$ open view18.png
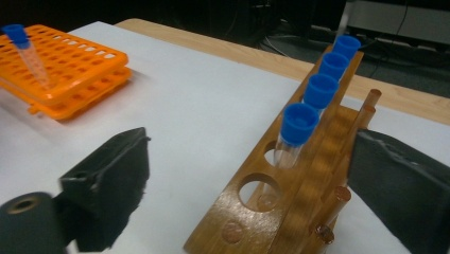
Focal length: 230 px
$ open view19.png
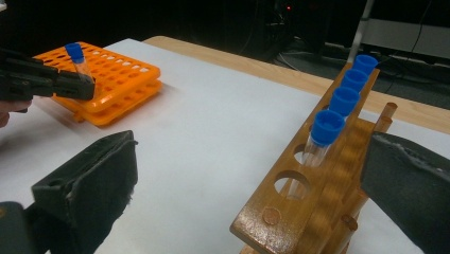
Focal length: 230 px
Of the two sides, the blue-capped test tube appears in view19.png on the left.
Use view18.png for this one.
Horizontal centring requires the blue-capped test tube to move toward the right.
